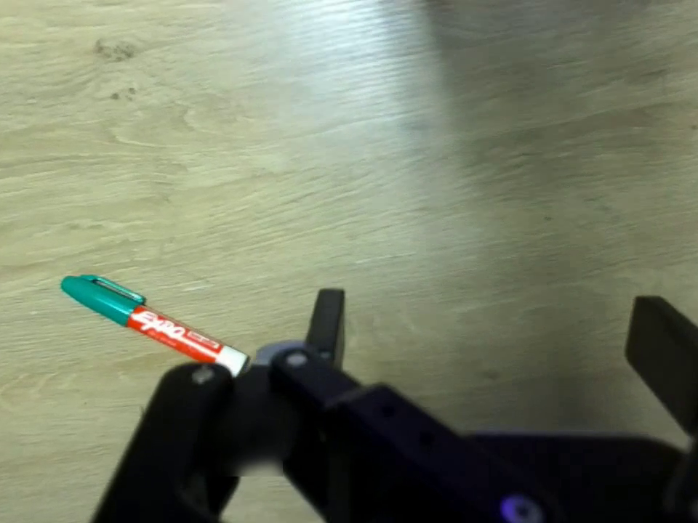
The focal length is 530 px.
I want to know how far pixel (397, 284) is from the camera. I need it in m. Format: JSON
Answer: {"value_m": 0.36}
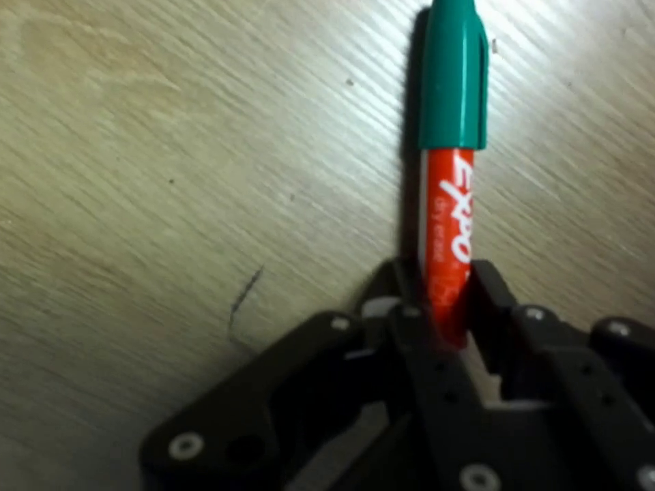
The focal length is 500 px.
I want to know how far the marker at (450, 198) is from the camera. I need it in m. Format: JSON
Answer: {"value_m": 0.15}
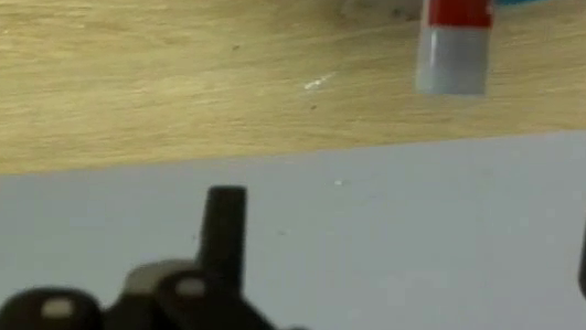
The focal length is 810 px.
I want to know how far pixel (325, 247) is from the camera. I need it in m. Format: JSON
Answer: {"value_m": 0.75}
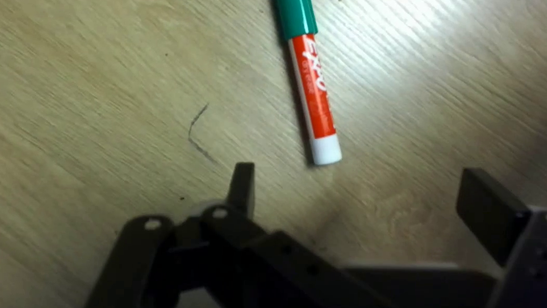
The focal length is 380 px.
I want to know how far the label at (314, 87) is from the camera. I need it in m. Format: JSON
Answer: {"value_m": 0.24}
